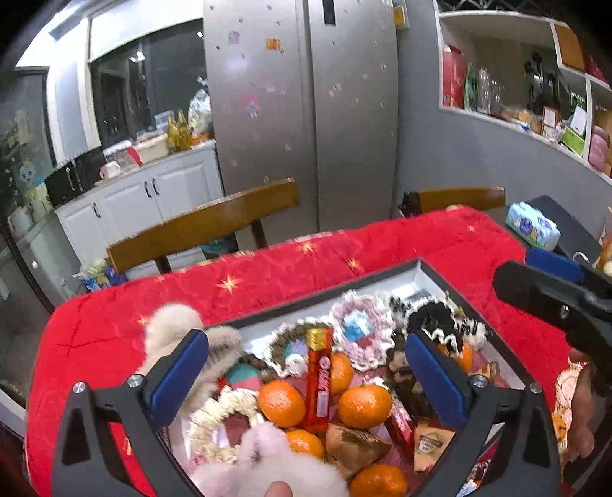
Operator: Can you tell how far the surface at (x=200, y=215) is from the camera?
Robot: 0.510 m
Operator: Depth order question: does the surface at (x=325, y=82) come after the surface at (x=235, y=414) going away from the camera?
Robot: yes
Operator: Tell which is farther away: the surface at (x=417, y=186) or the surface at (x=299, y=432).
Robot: the surface at (x=417, y=186)
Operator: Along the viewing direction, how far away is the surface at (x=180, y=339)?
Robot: 0.158 m
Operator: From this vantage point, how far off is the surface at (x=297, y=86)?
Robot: 0.773 m
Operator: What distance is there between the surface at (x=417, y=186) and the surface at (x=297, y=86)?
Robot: 0.767 m
